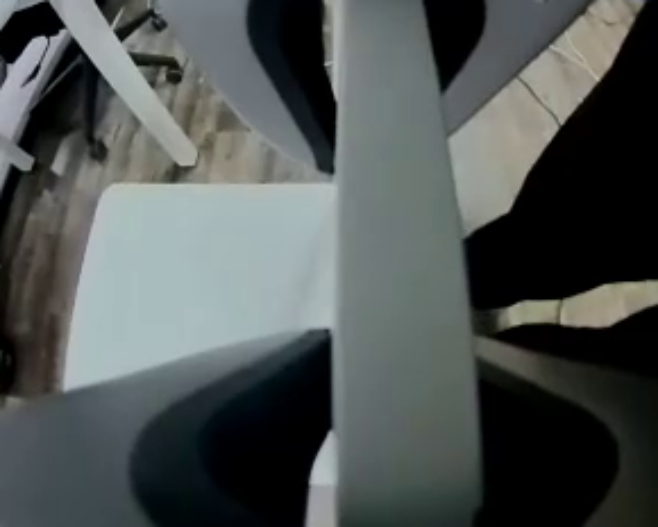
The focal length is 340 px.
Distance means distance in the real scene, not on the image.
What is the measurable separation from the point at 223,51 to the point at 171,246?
44.4 cm

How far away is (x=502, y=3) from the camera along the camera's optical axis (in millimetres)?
63

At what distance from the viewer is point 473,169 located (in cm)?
96.6

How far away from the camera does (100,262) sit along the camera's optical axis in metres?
0.480

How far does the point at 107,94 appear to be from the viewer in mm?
1064

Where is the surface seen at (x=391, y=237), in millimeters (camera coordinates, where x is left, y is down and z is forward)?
(-8, -3, 46)

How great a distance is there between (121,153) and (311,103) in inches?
46.10

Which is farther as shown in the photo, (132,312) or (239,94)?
(132,312)

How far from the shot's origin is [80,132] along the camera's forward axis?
1040 millimetres

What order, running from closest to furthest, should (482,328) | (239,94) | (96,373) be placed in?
(239,94), (96,373), (482,328)

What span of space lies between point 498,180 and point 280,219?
0.778m

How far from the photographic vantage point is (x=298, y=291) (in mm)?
456

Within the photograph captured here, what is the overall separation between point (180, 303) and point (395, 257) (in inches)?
18.47

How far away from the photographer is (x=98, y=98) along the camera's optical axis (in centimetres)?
106.3

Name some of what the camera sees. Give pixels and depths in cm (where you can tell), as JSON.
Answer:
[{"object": "white band", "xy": [391, 105]}, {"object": "seat", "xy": [198, 285], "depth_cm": 46.5}]

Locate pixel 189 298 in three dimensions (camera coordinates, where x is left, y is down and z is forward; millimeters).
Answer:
(186, 52, 462)

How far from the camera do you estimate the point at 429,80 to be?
0.052 metres
